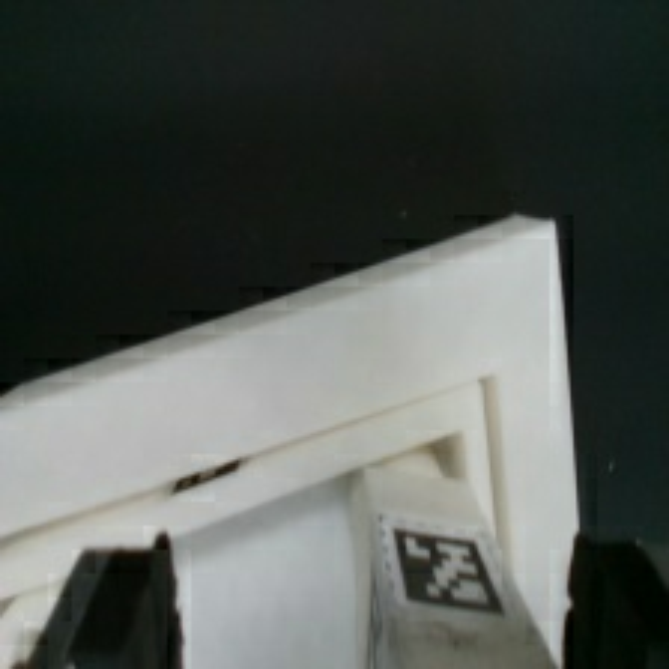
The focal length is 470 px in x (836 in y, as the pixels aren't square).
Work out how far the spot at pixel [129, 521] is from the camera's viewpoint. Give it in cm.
Roughly 13.7 cm from the viewpoint.

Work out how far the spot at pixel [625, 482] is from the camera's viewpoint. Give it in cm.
Roughly 17.0 cm from the viewpoint.

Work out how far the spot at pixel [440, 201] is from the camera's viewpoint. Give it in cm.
Roughly 15.8 cm from the viewpoint.

